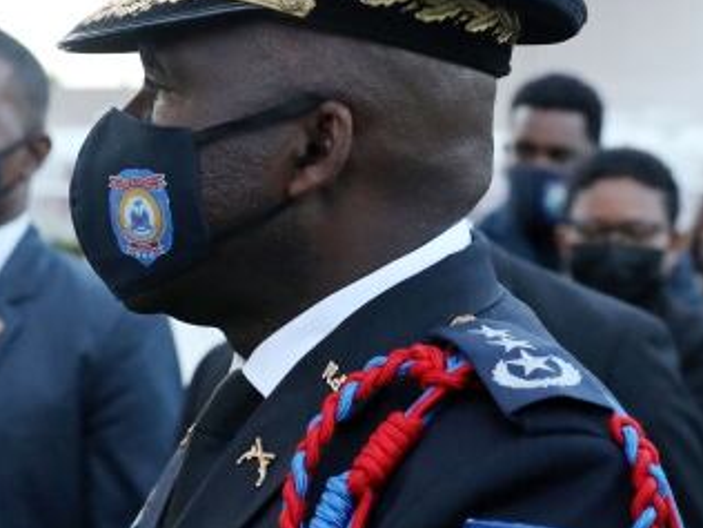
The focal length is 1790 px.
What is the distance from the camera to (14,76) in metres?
3.62

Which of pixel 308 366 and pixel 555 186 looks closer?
pixel 308 366

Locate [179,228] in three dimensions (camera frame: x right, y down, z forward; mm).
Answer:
(-184, -38, 1942)

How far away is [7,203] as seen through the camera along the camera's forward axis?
3.53 meters

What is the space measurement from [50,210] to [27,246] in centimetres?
937

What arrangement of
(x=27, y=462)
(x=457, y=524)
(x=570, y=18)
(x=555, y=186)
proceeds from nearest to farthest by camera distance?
(x=457, y=524)
(x=570, y=18)
(x=27, y=462)
(x=555, y=186)

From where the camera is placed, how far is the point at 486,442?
1741mm

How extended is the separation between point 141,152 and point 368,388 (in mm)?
375

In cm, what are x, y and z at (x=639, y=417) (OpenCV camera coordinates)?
(46, 25, 286)

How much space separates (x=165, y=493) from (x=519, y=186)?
2609 mm

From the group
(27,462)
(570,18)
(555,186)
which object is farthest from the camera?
(555,186)

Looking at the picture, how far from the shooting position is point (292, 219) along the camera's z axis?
76.3 inches

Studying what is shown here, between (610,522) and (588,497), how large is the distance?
3 centimetres

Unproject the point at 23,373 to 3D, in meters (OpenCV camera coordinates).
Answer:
(-0.59, 0.20, 3.26)

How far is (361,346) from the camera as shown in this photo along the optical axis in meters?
1.92

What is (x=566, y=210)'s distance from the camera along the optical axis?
430 centimetres

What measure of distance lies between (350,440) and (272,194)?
28cm

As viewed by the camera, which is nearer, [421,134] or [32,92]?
[421,134]

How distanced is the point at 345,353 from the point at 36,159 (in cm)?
180

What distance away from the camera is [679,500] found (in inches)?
111

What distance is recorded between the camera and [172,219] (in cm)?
194

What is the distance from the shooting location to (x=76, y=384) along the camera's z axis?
3.30 meters
